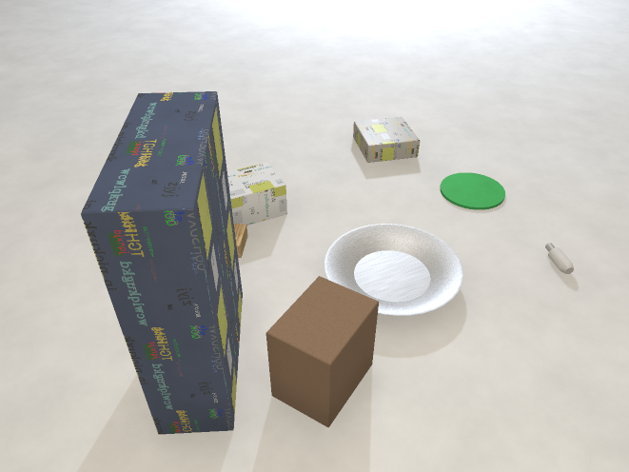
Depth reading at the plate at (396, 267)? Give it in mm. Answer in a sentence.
Seen from the camera, the plate at (396, 267) lies at a depth of 590 mm.

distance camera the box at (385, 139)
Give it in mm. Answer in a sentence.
The box at (385, 139) has a depth from the camera of 775 mm.

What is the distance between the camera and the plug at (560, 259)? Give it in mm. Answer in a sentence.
Seen from the camera, the plug at (560, 259) lies at a depth of 586 mm.

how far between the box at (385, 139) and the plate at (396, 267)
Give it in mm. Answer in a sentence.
The Euclidean distance from the box at (385, 139) to the plate at (396, 267) measures 256 mm.

